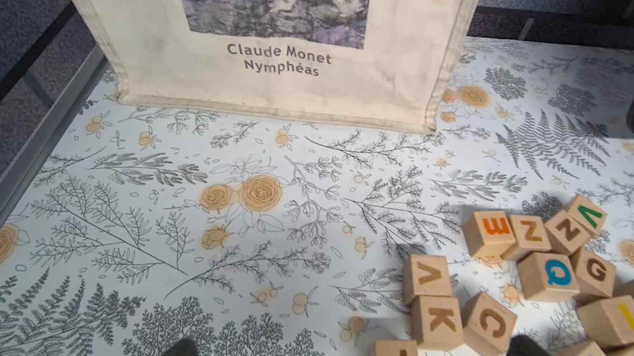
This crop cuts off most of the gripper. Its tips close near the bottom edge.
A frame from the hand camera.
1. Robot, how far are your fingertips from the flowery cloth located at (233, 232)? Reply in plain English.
Around 8.4 in, I'd say.
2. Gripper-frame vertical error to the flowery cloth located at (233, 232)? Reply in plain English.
Go 3.4 in down.
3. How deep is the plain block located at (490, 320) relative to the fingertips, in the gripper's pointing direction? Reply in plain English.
About 3.9 in.
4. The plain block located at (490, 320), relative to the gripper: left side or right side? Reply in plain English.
Right, as far as I can tell.
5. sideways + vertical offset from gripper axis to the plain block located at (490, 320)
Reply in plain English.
Move the gripper 4.1 in right and 4.2 in down.
